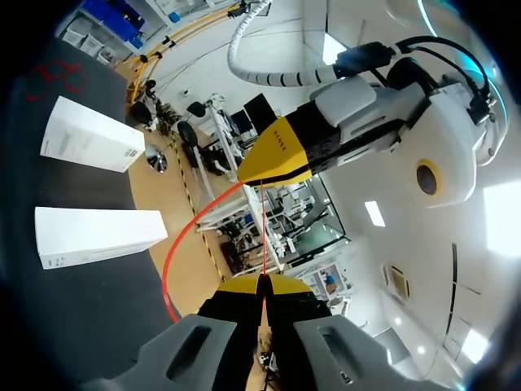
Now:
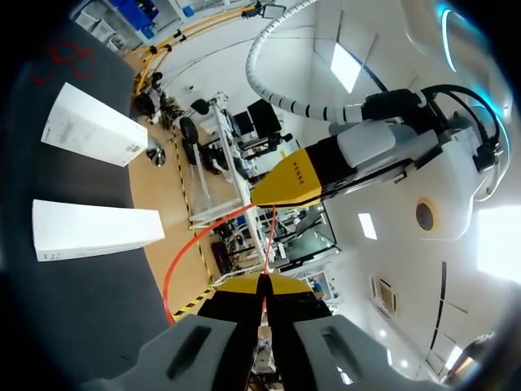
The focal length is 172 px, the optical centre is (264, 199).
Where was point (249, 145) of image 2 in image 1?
[249, 143]
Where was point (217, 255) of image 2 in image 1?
[227, 255]
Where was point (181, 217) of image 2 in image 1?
[188, 221]
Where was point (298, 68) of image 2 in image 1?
[290, 62]
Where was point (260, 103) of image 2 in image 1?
[256, 100]
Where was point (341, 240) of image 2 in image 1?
[350, 230]
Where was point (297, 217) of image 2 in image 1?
[304, 210]
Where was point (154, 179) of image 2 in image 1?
[156, 184]
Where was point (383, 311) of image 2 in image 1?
[396, 298]
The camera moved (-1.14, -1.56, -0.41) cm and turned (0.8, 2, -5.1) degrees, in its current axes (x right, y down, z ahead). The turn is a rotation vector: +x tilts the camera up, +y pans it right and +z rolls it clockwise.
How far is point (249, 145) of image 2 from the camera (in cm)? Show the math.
In image 1: (249, 143)
Lens distortion: small
Without the rotation = (249, 143) rotated by (-0.8, -2, 5.1) degrees = (248, 144)
Disparity in x = 248 - 249 = -1 px, too small to triangulate
Depth ≈ 312.2 cm
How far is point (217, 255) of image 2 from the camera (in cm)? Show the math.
In image 1: (227, 255)
Lens distortion: small
Without the rotation = (227, 255) rotated by (-0.8, -2, 5.1) degrees = (215, 254)
Disparity in x = 215 - 217 = -2 px, too small to triangulate
Depth ≈ 216.4 cm
